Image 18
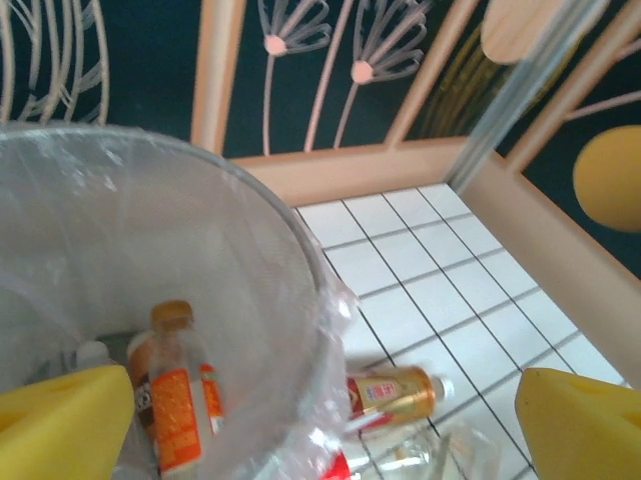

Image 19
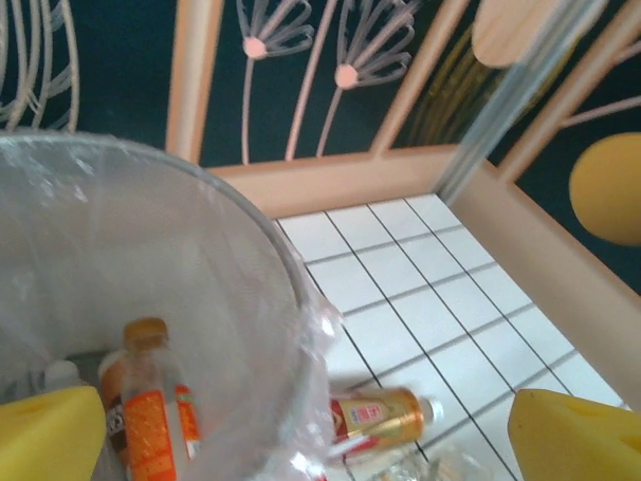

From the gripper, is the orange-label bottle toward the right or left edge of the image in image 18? left
